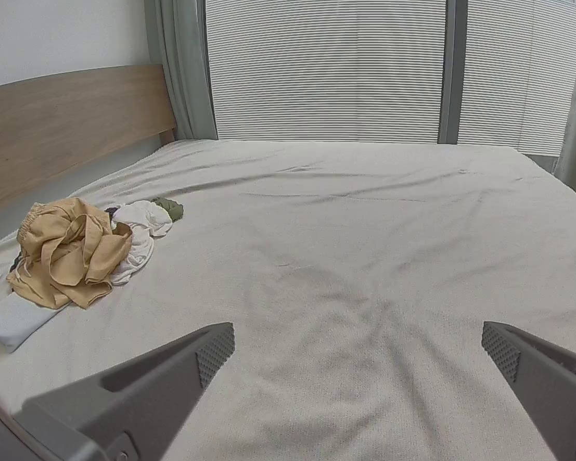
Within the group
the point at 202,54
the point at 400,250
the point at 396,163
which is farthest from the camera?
the point at 202,54

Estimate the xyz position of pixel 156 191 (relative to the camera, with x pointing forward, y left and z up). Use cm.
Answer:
(93.7, 47.1, 12.4)

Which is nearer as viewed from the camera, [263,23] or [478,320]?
[478,320]

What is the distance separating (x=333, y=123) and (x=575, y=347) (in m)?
1.44

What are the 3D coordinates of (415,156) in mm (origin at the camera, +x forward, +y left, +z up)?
(1018, -532, 307)

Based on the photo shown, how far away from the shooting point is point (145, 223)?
2.216 ft

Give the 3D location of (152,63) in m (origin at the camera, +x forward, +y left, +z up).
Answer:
(1.396, 0.863, 0.941)

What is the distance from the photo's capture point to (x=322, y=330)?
0.40 m

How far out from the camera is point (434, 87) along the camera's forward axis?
1.17 m

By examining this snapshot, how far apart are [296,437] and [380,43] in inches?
61.12

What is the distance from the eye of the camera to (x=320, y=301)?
1.468 ft

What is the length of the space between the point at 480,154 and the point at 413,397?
1145 mm

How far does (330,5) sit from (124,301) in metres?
1.52

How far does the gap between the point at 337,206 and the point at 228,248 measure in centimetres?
30.3

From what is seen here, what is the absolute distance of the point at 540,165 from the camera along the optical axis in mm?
1074

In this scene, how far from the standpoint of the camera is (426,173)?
84.7 centimetres

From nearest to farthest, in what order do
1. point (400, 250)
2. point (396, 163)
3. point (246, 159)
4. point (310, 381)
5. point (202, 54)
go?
point (310, 381), point (400, 250), point (396, 163), point (246, 159), point (202, 54)

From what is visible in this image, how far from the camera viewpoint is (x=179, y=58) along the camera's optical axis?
1.30m

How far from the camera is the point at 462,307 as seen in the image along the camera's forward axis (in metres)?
0.37

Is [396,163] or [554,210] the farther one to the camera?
[396,163]

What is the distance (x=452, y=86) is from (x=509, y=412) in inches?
53.96

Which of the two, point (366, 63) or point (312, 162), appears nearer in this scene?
point (312, 162)

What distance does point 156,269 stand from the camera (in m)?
0.58
